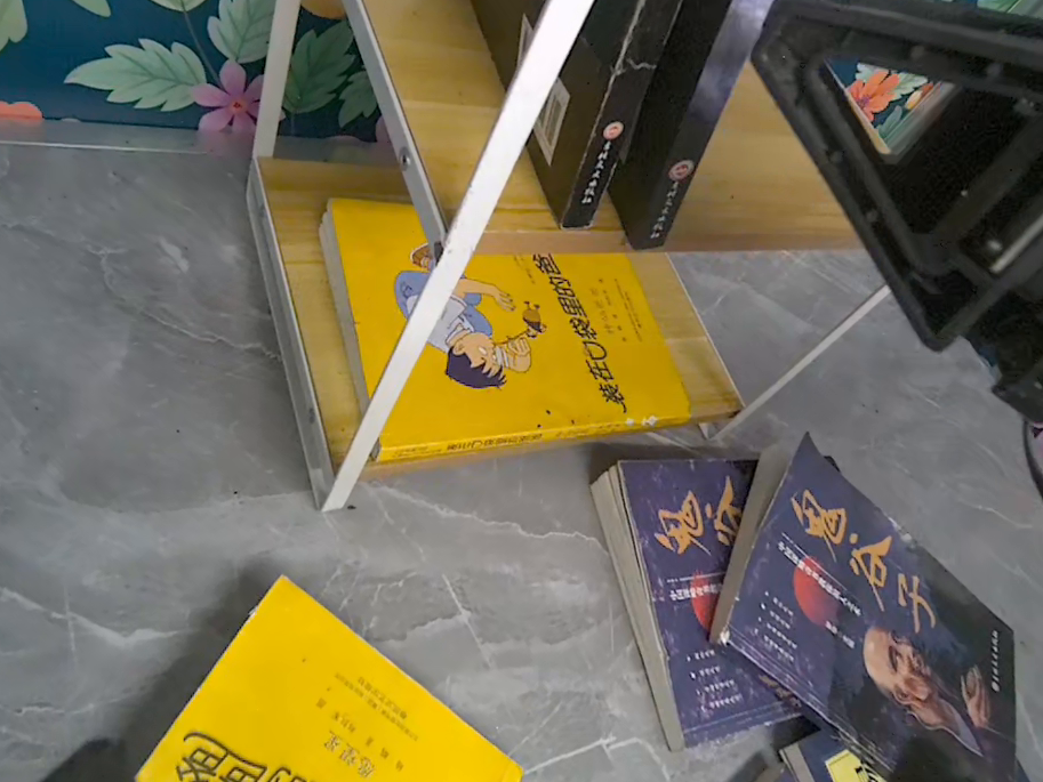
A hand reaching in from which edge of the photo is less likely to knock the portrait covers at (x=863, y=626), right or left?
Left

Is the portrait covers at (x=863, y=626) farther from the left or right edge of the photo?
Left

